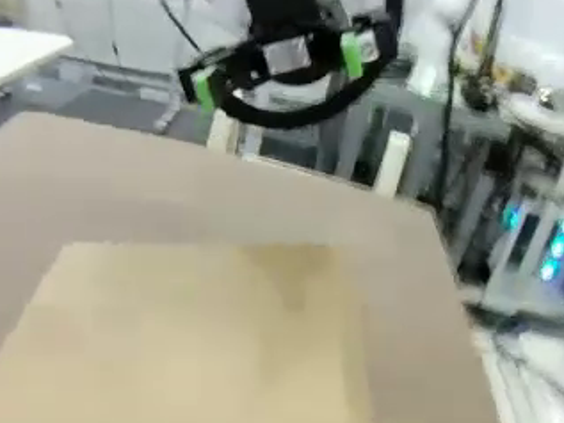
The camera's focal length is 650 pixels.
Prompt: Guess how far the box at pixel (189, 391) is from the lens.
1: 0.30 m
2: 0.17 m
Response: 1

Prompt: Quick one: the point at (217, 84) nearer the lens than the point at (445, 118)?
1: Yes
2: No
Response: 1

Prompt: Q: distance between the box at pixel (189, 391) and the point at (365, 48)?
1: 0.06 m
2: 0.24 m
3: 0.03 m
4: 0.12 m
Response: 2

